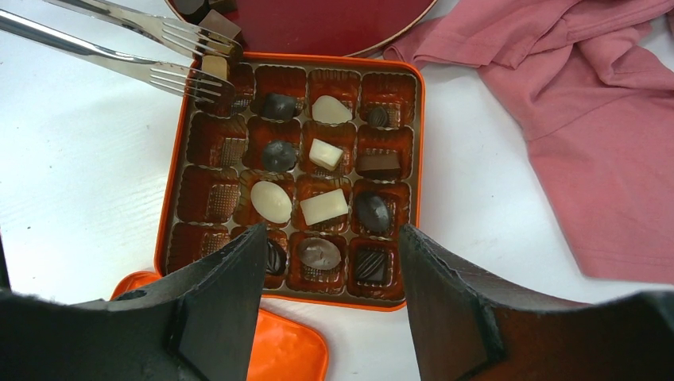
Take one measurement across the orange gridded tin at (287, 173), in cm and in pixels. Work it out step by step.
True size ~ 18.3 cm
Edges: (172, 160), (420, 190)
Size in pixels = sqrt((420 - 172)**2 + (190 - 160)**2) = 250 px
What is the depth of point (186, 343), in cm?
6.8
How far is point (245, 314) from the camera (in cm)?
11.1
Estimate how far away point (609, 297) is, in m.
0.28
